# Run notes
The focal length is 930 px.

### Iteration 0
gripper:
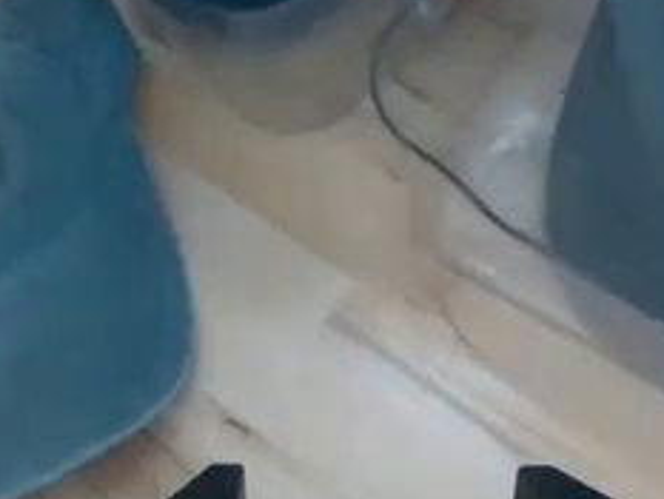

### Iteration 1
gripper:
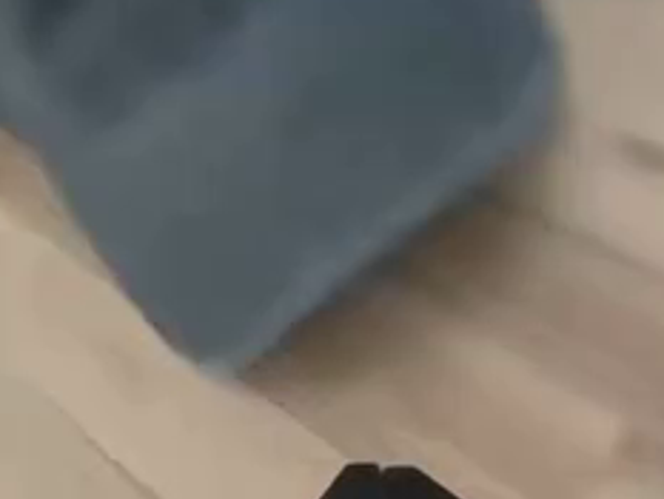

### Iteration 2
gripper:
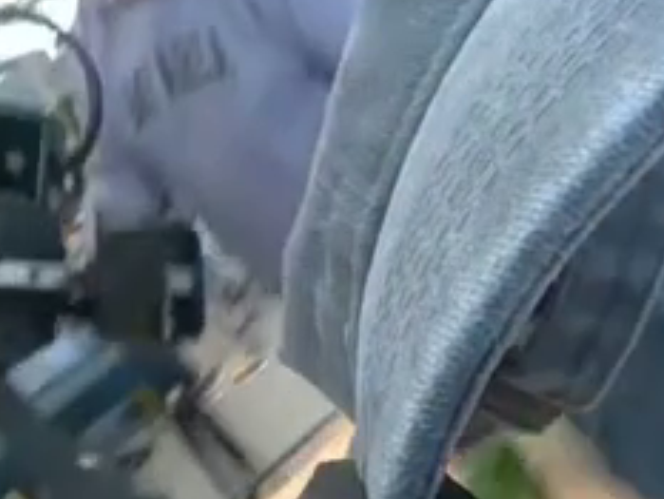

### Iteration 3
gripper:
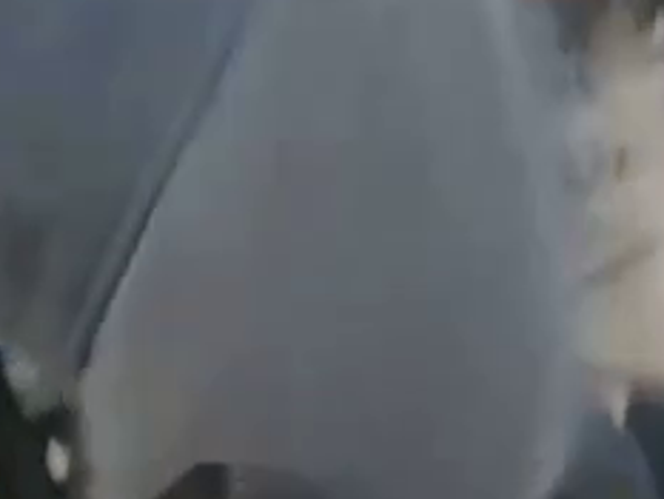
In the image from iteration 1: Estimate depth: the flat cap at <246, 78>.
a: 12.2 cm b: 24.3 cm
b: 24.3 cm
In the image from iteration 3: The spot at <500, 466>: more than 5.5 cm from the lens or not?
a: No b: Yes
b: Yes
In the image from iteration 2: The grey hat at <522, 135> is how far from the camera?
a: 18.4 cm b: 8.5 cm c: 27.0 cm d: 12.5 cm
b: 8.5 cm
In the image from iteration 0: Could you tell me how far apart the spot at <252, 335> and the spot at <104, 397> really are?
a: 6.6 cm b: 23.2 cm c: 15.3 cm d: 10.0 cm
a: 6.6 cm
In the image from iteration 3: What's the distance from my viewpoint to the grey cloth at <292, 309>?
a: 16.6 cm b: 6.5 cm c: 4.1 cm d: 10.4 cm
d: 10.4 cm
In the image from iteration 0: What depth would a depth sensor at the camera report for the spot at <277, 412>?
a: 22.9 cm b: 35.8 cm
b: 35.8 cm
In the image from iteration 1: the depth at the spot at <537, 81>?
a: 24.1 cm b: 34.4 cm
a: 24.1 cm
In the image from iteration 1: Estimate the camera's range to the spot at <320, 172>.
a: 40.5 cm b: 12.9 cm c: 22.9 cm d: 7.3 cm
c: 22.9 cm
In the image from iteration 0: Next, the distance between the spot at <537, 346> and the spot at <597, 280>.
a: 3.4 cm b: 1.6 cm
a: 3.4 cm
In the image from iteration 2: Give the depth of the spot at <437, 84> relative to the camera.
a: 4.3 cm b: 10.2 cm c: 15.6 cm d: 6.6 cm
b: 10.2 cm
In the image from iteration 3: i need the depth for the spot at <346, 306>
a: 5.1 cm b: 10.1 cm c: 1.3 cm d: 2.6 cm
b: 10.1 cm
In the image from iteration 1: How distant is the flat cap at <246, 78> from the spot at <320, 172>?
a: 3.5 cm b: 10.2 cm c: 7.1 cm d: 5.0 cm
a: 3.5 cm
